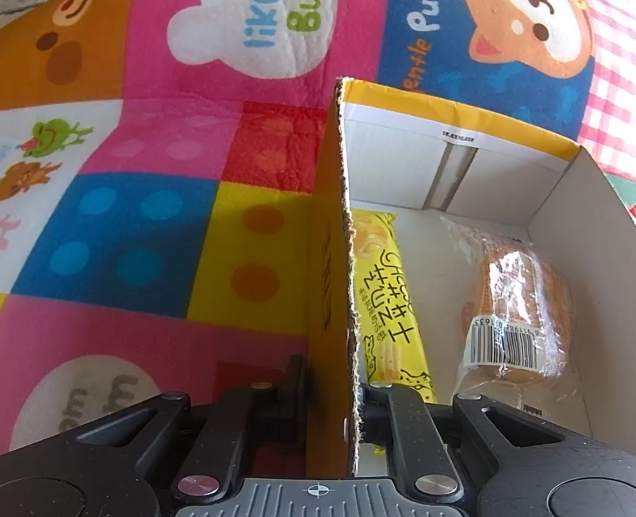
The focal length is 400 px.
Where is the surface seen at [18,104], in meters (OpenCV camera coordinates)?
(-0.258, -0.135, 0.256)

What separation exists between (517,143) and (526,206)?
1.99 inches

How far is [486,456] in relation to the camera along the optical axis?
0.066 meters

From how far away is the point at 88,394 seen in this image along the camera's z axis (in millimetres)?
141

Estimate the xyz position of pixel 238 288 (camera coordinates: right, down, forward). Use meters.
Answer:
(-0.038, 0.014, 0.187)

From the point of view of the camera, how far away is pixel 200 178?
232 mm

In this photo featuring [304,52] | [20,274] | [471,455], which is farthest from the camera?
[304,52]

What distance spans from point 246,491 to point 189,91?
29.4 centimetres

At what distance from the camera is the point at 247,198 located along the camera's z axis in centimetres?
22.7

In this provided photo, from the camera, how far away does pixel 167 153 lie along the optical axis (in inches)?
9.65

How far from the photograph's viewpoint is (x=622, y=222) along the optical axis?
160 millimetres

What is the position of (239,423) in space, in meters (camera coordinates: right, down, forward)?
(-0.016, 0.034, 0.076)

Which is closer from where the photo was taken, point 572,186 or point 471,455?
point 471,455

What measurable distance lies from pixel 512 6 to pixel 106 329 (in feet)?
1.217

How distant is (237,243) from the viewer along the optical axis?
0.672 ft

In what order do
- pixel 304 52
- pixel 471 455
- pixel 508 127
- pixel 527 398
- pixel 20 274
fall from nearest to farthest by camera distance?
1. pixel 471 455
2. pixel 527 398
3. pixel 20 274
4. pixel 508 127
5. pixel 304 52

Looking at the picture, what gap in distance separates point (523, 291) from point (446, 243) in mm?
63

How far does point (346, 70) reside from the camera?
0.283 m

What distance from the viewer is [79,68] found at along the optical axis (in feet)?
0.847

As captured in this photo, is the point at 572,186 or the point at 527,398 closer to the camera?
the point at 527,398

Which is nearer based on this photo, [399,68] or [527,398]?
[527,398]

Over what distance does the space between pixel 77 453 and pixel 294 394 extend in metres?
0.058

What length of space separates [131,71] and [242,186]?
0.496 ft
